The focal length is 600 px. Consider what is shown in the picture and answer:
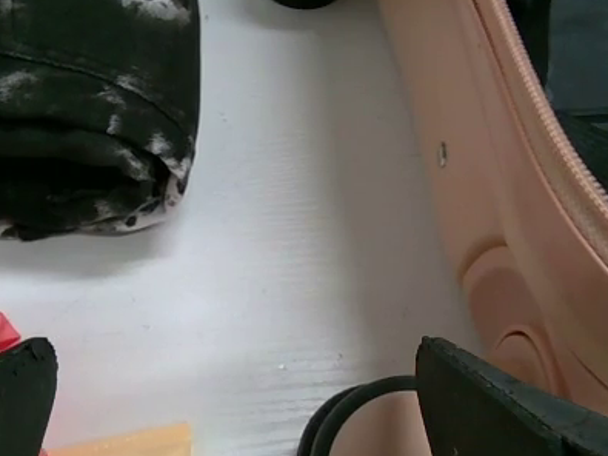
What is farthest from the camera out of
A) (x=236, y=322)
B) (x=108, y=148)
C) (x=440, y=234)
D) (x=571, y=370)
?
(x=440, y=234)

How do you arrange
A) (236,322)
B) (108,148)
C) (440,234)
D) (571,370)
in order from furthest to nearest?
1. (440,234)
2. (236,322)
3. (108,148)
4. (571,370)

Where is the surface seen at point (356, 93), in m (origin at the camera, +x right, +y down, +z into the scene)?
(0.026, -0.068, 0.317)

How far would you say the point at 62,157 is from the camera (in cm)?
21.1

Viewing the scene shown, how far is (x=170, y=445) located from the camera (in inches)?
7.95

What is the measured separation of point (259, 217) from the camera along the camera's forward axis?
265 millimetres

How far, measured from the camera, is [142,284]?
240 mm

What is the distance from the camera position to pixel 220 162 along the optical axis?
0.925ft

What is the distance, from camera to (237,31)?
34.0 cm

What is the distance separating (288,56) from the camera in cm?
33.0

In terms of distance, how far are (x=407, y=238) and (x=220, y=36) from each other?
0.16 m

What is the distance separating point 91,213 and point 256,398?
0.10 meters

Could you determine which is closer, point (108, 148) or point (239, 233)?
point (108, 148)

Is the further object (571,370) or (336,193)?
(336,193)

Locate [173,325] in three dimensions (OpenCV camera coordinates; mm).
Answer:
(-51, 38, 230)

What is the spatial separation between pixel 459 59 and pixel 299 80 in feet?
0.44

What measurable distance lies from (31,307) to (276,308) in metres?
0.10

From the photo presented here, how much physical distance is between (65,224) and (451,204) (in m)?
0.15

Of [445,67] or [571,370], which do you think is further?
[445,67]

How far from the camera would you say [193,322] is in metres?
0.23

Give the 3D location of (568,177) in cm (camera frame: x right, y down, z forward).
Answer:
(5.9, -1.1, 14.0)

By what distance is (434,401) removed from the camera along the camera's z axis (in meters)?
0.14

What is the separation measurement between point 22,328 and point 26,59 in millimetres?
101
